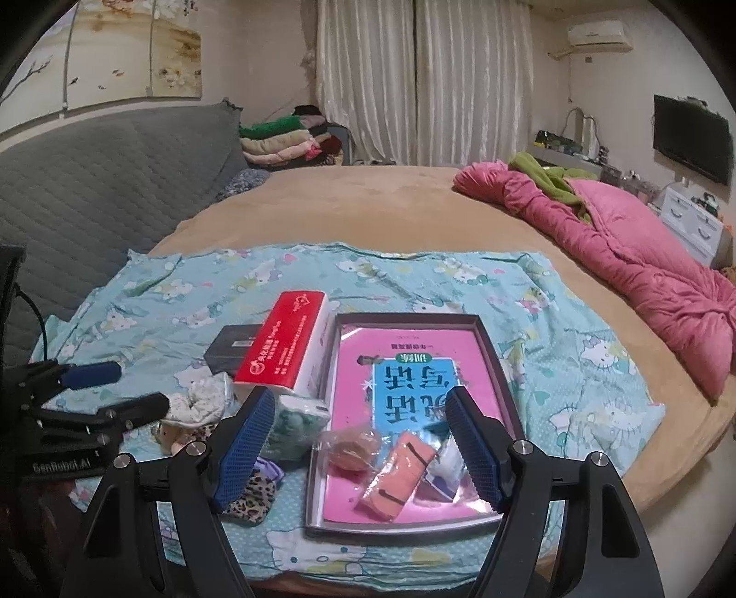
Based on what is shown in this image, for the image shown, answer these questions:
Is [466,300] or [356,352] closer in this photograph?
[356,352]

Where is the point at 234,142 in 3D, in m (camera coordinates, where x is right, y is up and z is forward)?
(-0.824, 1.105, 1.445)

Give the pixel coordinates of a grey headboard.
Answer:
[92, 183]

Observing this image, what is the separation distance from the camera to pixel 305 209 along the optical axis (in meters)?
0.934

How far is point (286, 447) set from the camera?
25.2 centimetres

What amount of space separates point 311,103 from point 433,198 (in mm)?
2080

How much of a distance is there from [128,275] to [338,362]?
69.3 cm

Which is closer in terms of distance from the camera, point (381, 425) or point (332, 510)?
point (332, 510)

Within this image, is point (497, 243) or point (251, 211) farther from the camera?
point (251, 211)

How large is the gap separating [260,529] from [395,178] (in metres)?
1.460

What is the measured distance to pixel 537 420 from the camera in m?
0.293

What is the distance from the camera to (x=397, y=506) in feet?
0.727

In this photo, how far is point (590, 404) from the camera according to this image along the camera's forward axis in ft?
0.953

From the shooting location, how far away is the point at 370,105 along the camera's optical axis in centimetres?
218.2

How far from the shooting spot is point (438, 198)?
1025 mm

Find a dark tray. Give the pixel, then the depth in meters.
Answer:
(490, 354), 0.370 meters

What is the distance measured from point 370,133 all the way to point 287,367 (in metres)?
2.778

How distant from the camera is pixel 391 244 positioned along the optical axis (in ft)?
2.291

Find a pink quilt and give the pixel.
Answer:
(644,257)

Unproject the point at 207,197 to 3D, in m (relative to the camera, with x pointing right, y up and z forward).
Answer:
(-0.780, 0.593, 1.189)
